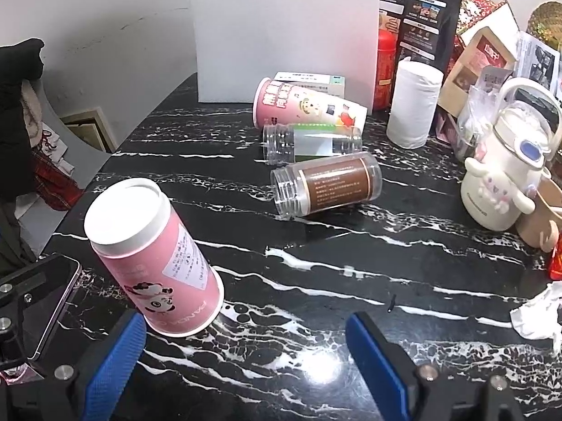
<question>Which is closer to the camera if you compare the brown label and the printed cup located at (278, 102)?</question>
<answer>The brown label</answer>
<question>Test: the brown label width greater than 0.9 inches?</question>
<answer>Yes</answer>
